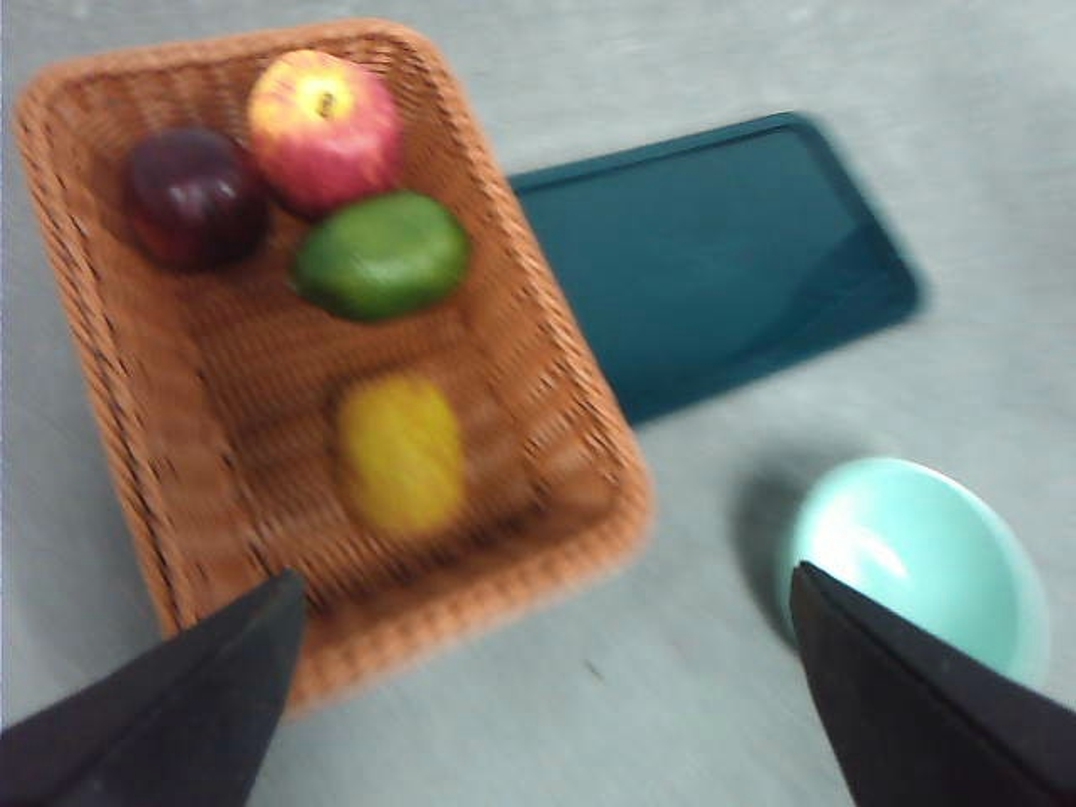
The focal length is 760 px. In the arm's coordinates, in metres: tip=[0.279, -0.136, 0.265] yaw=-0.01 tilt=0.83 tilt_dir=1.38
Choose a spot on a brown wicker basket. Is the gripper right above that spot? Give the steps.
Brown wicker basket: pixel (572, 429)
Going straight down, the gripper lands at: (448, 711)
Error right in the picture ≈ 0.046 m
Error up in the picture ≈ 0.116 m
Picture right, in the arm's axes = (cos(yaw), sin(yaw)) = (cos(-0.01), sin(-0.01)) = (1.000, -0.010)
Picture up, in the arm's axes = (-sin(yaw), cos(yaw)) = (0.010, 1.000)
Move = error right · picture right + error up · picture up = 0.046 · (1.000, -0.010) + 0.116 · (0.010, 1.000) = (0.047, 0.116) m
Target = tip + move = (0.279, -0.136) + (0.047, 0.116) = (0.326, -0.020) m
Distance to move = √(0.047² + 0.116²) = 0.125 m
Lined up (within 0.02 m)? 0.125 ≥ 0.02, so no
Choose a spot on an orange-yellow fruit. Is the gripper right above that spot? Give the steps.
Orange-yellow fruit: pixel (402, 453)
Going straight down, the gripper lands at: (448, 711)
Error right in the picture ≈ -0.029 m
Error up in the picture ≈ 0.093 m
Picture right, in the arm's axes = (cos(yaw), sin(yaw)) = (cos(-0.01), sin(-0.01)) = (1.000, -0.010)
Picture up, in the arm's axes = (-sin(yaw), cos(yaw)) = (0.010, 1.000)
Move = error right · picture right + error up · picture up = -0.029 · (1.000, -0.010) + 0.093 · (0.010, 1.000) = (-0.028, 0.093) m
Target = tip + move = (0.279, -0.136) + (-0.028, 0.093) = (0.251, -0.043) m
Distance to move = √((-0.028)² + 0.093²) = 0.097 m
Lined up (within 0.02 m)? 0.097 ≥ 0.02, so no
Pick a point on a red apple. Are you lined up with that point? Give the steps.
Red apple: pixel (327, 126)
Going straight down, the gripper lands at: (448, 711)
Error right in the picture ≈ -0.074 m
Error up in the picture ≈ 0.234 m
Picture right, in the arm's axes = (cos(yaw), sin(yaw)) = (cos(-0.01), sin(-0.01)) = (1.000, -0.010)
Picture up, in the arm's axes = (-sin(yaw), cos(yaw)) = (0.010, 1.000)
Move = error right · picture right + error up · picture up = -0.074 · (1.000, -0.010) + 0.234 · (0.010, 1.000) = (-0.072, 0.235) m
Target = tip + move = (0.279, -0.136) + (-0.072, 0.235) = (0.207, 0.099) m
Distance to move = √((-0.072)² + 0.235²) = 0.246 m
Lined up (within 0.02 m)? 0.246 ≥ 0.02, so no
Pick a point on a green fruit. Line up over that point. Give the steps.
Green fruit: pixel (384, 253)
Going straight down, the gripper lands at: (448, 711)
Error right in the picture ≈ -0.045 m
Error up in the picture ≈ 0.185 m
Picture right, in the arm's axes = (cos(yaw), sin(yaw)) = (cos(-0.01), sin(-0.01)) = (1.000, -0.010)
Picture up, in the arm's axes = (-sin(yaw), cos(yaw)) = (0.010, 1.000)
Move = error right · picture right + error up · picture up = -0.045 · (1.000, -0.010) + 0.185 · (0.010, 1.000) = (-0.043, 0.185) m
Target = tip + move = (0.279, -0.136) + (-0.043, 0.185) = (0.236, 0.049) m
Distance to move = √((-0.043)² + 0.185²) = 0.190 m
Lined up already (within 0.02 m)? 0.190 ≥ 0.02, so no
